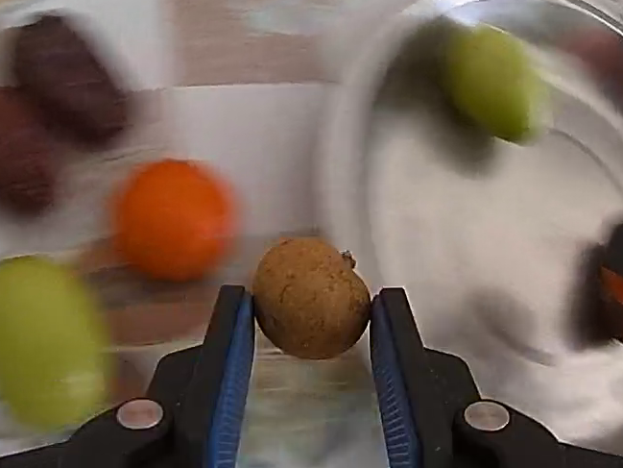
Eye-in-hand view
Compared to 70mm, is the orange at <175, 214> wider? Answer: no
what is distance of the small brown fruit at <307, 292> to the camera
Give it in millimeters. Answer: About 118mm from the camera.
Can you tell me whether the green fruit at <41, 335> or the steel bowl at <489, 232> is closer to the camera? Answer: The green fruit is closest.
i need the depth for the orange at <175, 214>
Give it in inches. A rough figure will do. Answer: Around 7in.
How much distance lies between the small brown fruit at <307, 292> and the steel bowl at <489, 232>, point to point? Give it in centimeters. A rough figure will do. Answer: roughly 14cm
